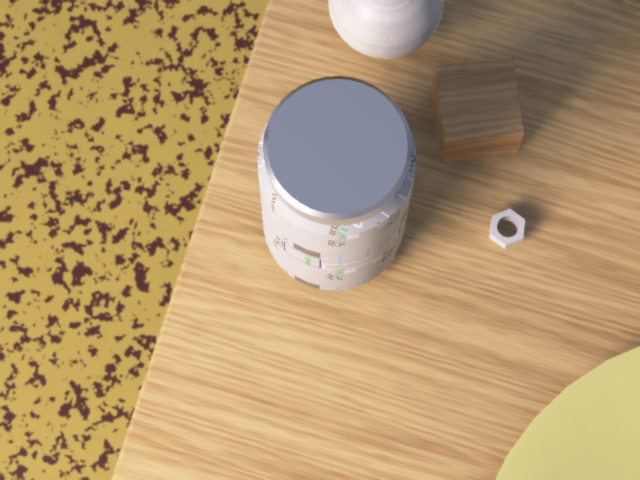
[request] How far from the jar near (x=335, y=182) is point (x=311, y=91) in inches? Just the number.
[reply] 1.6
[request] Find the depth of the nut near (x=509, y=217). [inches] Just the number.
[reply] 39.1
[request] 20 inches — is the jar near (x=335, y=182) closer than that to the camera?
[reply] no
